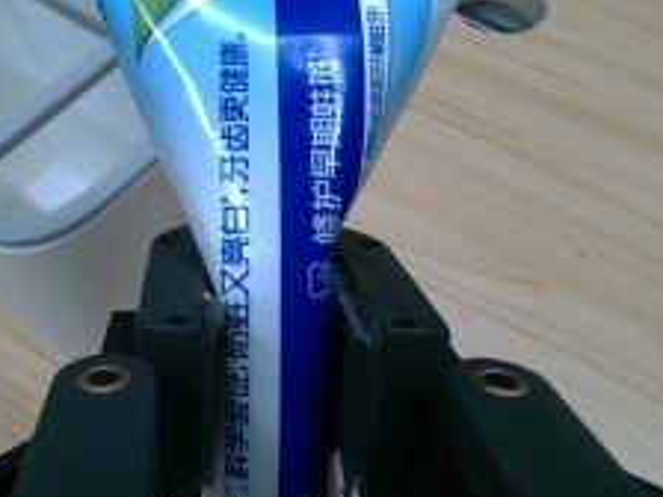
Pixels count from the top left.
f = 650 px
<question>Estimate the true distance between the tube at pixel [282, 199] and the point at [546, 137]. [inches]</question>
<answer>That's roughly 10.3 in.</answer>
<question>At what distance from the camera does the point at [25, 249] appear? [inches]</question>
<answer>I'd estimate 5.4 in.</answer>
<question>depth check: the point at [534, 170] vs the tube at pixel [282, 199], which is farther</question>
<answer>The point at [534, 170] lies farther out.</answer>
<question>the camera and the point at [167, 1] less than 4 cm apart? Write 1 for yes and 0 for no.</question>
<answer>0</answer>
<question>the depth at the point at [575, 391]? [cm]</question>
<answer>About 25.3 cm.</answer>
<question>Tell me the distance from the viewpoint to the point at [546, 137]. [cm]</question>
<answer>31.8 cm.</answer>
